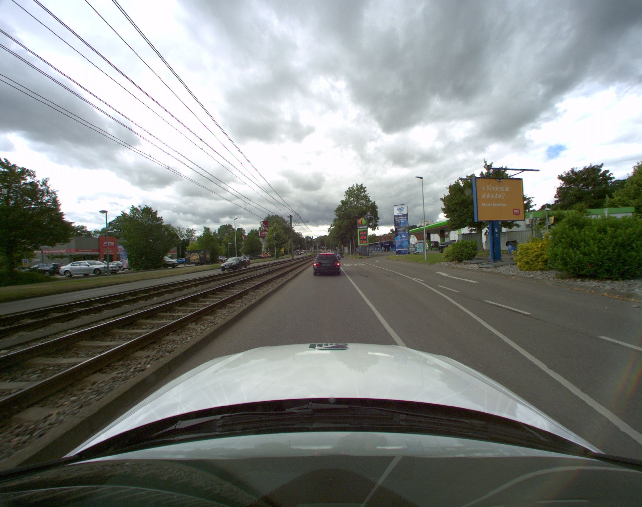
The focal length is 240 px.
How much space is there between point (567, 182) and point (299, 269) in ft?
163

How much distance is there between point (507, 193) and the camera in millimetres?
14978

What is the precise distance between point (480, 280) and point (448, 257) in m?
9.06

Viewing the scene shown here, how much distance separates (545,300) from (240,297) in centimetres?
892

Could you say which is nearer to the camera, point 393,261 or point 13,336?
point 13,336

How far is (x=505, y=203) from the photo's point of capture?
14.9 meters

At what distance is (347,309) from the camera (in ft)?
20.9

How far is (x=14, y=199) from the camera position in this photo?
18803 mm

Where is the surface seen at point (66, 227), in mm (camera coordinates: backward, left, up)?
(-18599, 20066, 1881)

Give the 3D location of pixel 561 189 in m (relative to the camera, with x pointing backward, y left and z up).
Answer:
(-42.99, -42.21, 11.04)

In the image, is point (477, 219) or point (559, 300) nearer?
point (559, 300)

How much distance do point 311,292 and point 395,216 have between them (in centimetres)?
3005

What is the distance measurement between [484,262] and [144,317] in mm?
17070

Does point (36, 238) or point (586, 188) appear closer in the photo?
point (36, 238)

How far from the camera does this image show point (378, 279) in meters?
12.8

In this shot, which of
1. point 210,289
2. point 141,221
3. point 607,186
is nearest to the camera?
point 210,289

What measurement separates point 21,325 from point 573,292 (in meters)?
14.0

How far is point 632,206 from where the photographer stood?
98.8ft

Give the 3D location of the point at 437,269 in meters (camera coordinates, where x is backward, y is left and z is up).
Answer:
(-16.77, -7.80, -1.18)

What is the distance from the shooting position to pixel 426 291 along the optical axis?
29.2ft

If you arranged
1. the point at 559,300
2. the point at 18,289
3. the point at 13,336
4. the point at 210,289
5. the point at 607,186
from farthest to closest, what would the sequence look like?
the point at 607,186 > the point at 18,289 > the point at 210,289 > the point at 559,300 > the point at 13,336

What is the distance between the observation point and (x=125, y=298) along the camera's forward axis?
30.9ft

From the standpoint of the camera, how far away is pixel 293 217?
38.4 metres
